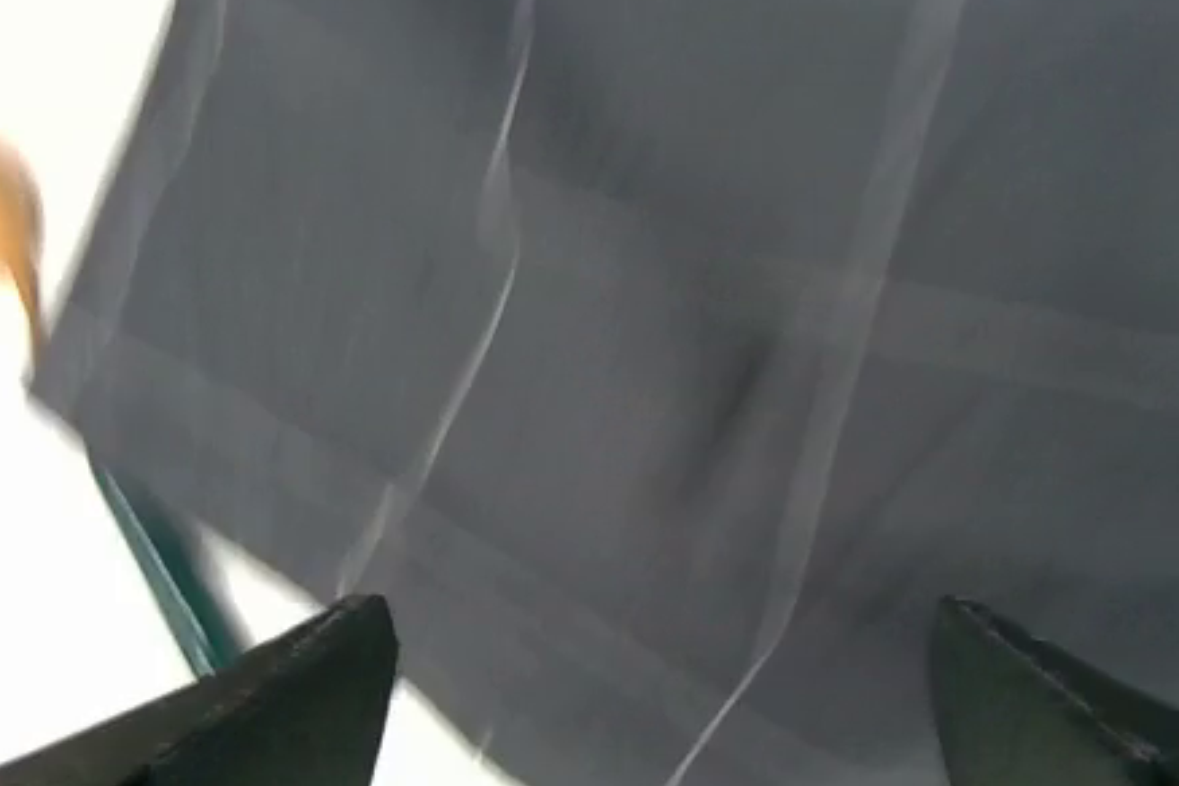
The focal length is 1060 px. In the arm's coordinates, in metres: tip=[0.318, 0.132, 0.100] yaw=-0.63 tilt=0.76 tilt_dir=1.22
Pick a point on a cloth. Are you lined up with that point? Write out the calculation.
Cloth: pixel (668, 257)
Going straight down, the gripper lands at: (732, 545)
Offset right in the picture ≈ -0.012 m
Offset up in the picture ≈ 0.053 m
Picture right, in the arm's axes = (cos(yaw), sin(yaw)) = (cos(-0.63), sin(-0.63)) = (0.808, -0.589)
Picture up, in the arm's axes = (-sin(yaw), cos(yaw)) = (0.589, 0.808)
Move = offset right × picture right + offset up × picture up = -0.012 × (0.808, -0.589) + 0.053 × (0.589, 0.808) = (0.022, 0.050) m
Goal = tip + move = (0.318, 0.132) + (0.022, 0.050) = (0.340, 0.182) m
Distance to move = √(0.022² + 0.050²) = 0.055 m
Lined up (within 0.02 m)? 0.055 ≥ 0.02, so no
